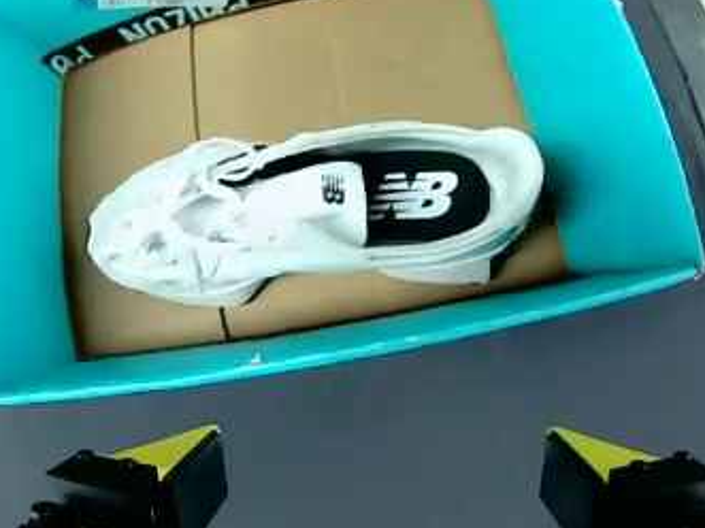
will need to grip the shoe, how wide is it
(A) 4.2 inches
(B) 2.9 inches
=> B
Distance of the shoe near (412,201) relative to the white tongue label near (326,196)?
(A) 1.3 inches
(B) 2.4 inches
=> B
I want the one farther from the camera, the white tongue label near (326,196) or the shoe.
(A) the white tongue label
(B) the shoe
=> B
